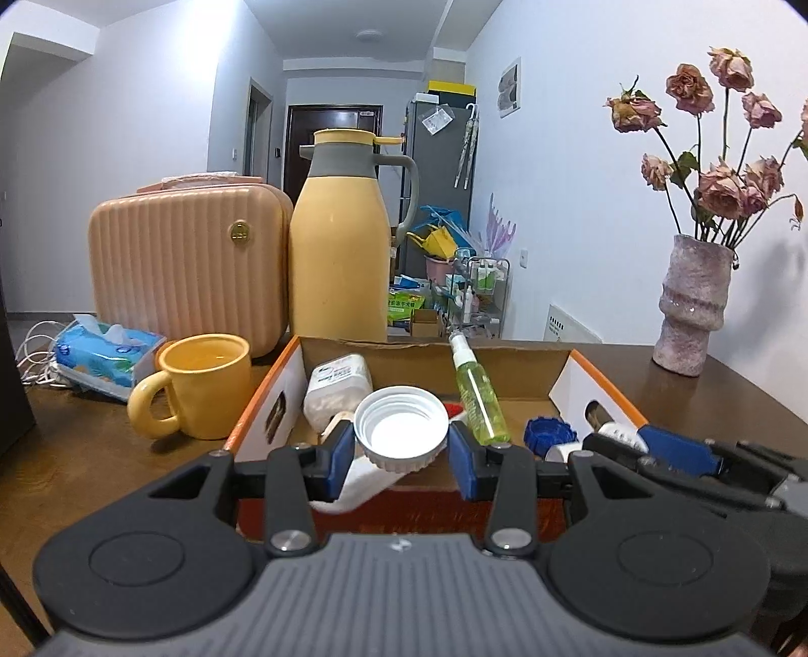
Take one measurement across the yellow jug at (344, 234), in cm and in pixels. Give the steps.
Real span: about 14.8 cm
Edges: (289, 227), (400, 242)
Span in the image = sqrt((400 - 289)^2 + (242 - 227)^2) = 112 px
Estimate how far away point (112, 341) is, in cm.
35.3
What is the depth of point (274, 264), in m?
0.449
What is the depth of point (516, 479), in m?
0.085
